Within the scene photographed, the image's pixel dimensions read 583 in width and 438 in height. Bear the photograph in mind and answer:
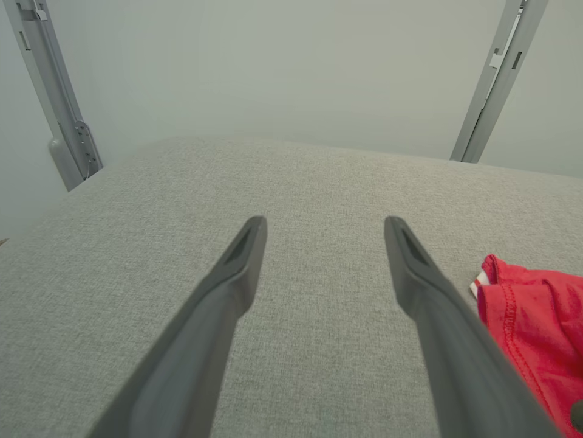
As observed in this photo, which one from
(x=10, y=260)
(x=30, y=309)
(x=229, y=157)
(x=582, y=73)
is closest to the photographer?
(x=30, y=309)

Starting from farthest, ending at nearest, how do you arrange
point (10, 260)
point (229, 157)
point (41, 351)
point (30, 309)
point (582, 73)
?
point (582, 73), point (229, 157), point (10, 260), point (30, 309), point (41, 351)

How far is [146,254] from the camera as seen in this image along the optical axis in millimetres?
257

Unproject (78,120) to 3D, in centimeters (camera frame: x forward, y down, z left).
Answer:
(81.1, -26.5, 57.1)

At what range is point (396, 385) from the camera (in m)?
0.178

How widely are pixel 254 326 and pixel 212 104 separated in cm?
65.9

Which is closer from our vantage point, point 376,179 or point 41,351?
point 41,351

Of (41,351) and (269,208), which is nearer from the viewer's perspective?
(41,351)

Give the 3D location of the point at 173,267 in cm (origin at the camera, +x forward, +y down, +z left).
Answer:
(24.6, 3.9, 9.4)

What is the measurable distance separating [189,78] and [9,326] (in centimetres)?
64.2

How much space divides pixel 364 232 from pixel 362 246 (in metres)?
0.018

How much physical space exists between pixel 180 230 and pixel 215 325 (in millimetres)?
224

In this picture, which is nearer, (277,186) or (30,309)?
(30,309)

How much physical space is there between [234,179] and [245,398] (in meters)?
0.235

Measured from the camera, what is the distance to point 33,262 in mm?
258

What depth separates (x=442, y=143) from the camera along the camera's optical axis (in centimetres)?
70.2

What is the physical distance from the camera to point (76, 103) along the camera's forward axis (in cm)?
78.7

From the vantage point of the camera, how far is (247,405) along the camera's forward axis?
0.565 ft

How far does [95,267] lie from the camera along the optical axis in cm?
24.9

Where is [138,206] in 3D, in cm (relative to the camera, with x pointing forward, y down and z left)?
(31.4, -1.3, 15.6)

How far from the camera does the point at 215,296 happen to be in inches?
3.01

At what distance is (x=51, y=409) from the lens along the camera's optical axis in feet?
0.561

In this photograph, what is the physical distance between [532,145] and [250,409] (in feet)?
2.716
